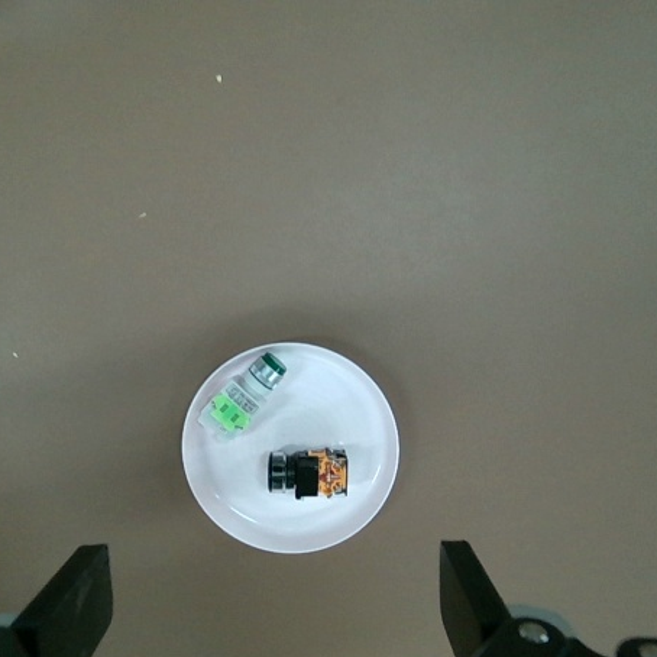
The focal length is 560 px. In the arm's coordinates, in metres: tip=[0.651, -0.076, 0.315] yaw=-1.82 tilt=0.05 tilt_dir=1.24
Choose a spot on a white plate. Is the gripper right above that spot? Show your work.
White plate: at (326, 404)
Spot straight below the gripper: (313, 377)
Gap right in the picture ≈ 0.011 m
Gap up in the picture ≈ -0.024 m
Picture right, in the arm's axes = (cos(yaw), sin(yaw)) = (cos(-1.82), sin(-1.82)) = (-0.247, -0.969)
Picture up, in the arm's axes = (-sin(yaw), cos(yaw)) = (0.969, -0.247)
Move = gap right * picture right + gap up * picture up = 0.011 * (-0.247, -0.969) + (-0.024) * (0.969, -0.247) = (-0.026, -0.005) m
Goal = tip + move = (0.651, -0.076) + (-0.026, -0.005) = (0.625, -0.081) m
Length of the move = sqrt((-0.026)^2 + (-0.005)^2) = 0.026 m
Lined up (within 0.02 m)? 0.026 >= 0.02, so no
